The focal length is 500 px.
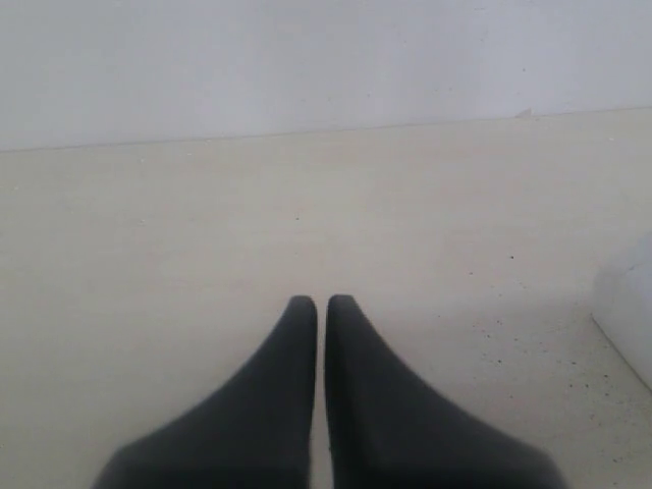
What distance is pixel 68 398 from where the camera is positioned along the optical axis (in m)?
0.323

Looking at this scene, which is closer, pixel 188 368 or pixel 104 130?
pixel 188 368

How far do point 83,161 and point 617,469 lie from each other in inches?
25.96

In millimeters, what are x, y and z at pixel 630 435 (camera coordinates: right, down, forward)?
(164, 115, 272)

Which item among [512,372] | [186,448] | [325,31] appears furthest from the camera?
[325,31]

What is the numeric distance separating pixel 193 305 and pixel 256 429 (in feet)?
1.139

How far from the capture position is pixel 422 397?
7.3 cm

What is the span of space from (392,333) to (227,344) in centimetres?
11.6

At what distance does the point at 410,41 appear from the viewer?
0.634 m

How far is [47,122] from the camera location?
65.3 cm

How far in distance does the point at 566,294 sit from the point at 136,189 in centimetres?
45.9

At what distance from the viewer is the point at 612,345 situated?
32.6 cm

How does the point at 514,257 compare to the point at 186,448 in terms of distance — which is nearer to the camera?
the point at 186,448

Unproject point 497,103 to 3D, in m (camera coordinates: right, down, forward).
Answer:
(0.239, -0.164, 0.696)

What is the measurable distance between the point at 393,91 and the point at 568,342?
1.410 feet

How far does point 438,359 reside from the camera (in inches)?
12.86

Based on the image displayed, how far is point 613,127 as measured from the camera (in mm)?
640

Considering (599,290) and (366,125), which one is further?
(366,125)

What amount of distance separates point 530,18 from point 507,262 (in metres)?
0.381

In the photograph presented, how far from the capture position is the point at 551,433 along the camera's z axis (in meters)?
0.276

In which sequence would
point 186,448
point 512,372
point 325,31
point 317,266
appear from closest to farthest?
point 186,448
point 512,372
point 317,266
point 325,31

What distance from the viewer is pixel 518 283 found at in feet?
1.268

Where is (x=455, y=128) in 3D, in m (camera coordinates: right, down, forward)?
(0.178, -0.126, 0.679)
